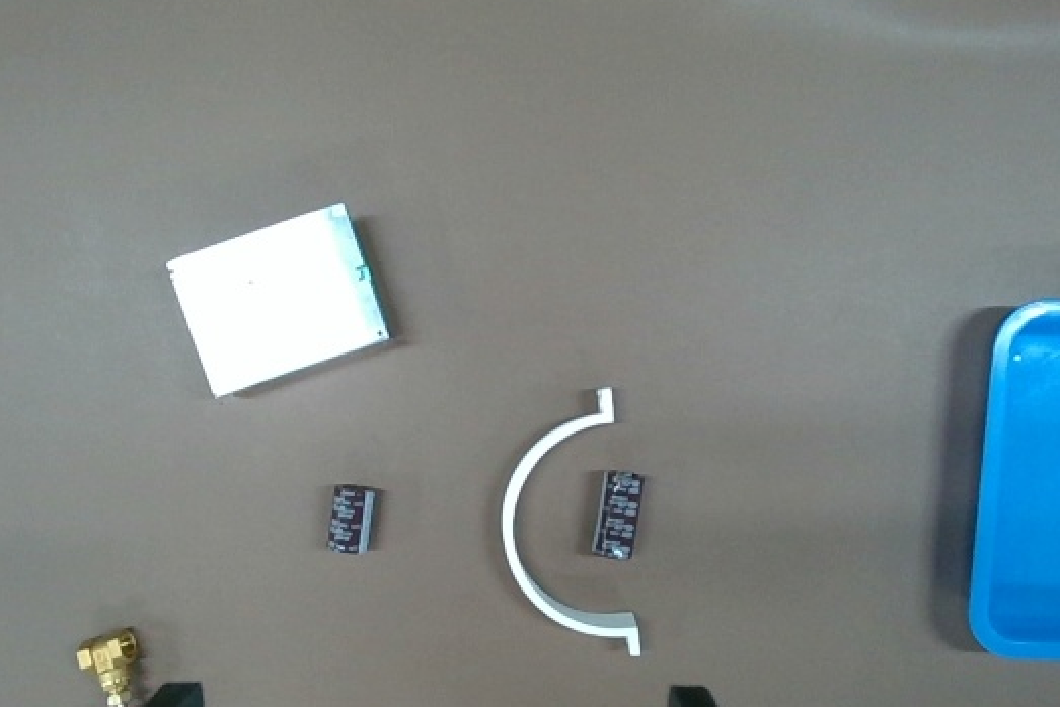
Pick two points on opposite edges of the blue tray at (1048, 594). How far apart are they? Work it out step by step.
Real size ≈ 26.2 cm
Edges: (1047, 300), (1047, 657)
Apparent size = 657 − 300 = 357 px
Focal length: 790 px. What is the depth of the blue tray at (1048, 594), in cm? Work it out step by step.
Distance from the camera = focal length × real size / apparent size = 790 × 26.2 / 357 = 58.0 cm
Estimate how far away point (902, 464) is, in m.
0.594
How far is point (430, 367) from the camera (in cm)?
58.4
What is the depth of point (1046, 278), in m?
0.582
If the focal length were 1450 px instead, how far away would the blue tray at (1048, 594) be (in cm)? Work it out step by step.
Distance from the camera = focal length × real size / apparent size = 1450 × 26.2 / 357 = 106.4 cm
